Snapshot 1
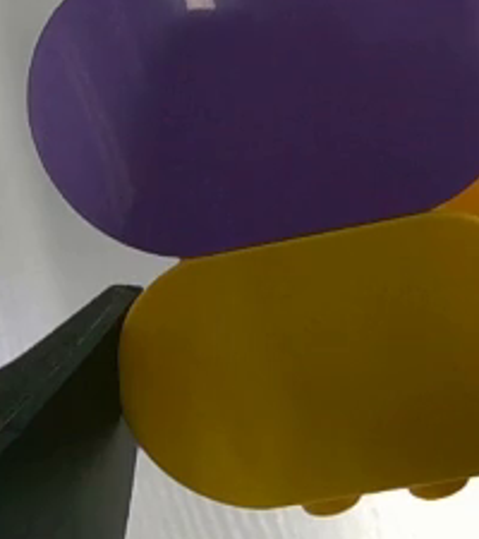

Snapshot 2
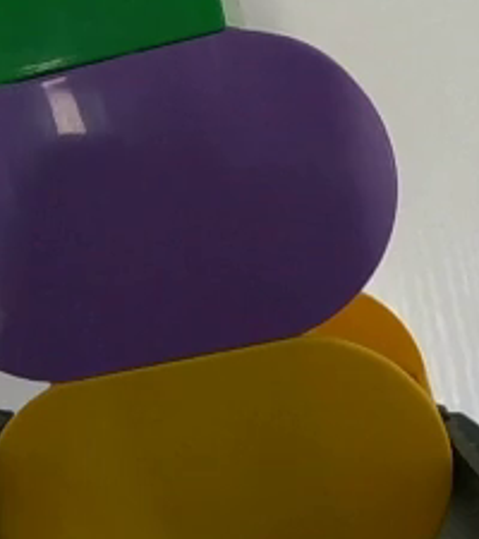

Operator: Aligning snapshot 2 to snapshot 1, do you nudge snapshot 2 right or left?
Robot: Right.
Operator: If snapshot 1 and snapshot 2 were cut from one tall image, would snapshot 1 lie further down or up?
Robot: Down.
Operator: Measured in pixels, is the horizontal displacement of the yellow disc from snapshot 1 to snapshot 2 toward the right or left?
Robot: Left.
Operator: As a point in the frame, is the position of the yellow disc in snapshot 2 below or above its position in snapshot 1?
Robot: Below.
